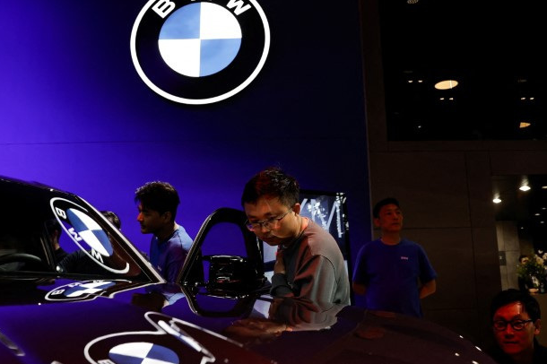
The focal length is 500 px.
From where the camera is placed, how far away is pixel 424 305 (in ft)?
18.4

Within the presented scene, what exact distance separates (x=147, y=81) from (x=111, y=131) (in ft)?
2.06

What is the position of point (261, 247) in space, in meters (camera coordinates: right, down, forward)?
(-0.10, 0.53, 4.03)

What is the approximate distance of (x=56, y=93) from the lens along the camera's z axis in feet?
17.0

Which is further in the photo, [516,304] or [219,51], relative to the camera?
[219,51]

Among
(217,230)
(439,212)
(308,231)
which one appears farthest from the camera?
(439,212)

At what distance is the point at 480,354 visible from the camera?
1.17 meters

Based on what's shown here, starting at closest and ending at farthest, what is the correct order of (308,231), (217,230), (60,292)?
(60,292) → (308,231) → (217,230)

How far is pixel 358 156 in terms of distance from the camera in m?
5.02

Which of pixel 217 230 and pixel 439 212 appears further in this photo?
pixel 439 212

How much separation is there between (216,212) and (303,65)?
3.35 meters

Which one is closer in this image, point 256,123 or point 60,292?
point 60,292

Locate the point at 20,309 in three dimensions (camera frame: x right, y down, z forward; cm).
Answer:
(-47, 24, 95)

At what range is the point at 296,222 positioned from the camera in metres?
1.98

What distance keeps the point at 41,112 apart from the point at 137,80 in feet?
3.26

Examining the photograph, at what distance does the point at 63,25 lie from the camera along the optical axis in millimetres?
5396

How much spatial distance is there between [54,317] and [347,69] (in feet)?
15.4

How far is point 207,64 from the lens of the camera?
5250 millimetres

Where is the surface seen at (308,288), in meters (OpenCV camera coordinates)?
(0.12, 0.38, 1.77)

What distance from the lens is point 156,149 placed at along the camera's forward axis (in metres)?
5.04

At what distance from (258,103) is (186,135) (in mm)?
802

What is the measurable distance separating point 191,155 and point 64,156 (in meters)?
1.25

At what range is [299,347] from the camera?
3.00 ft
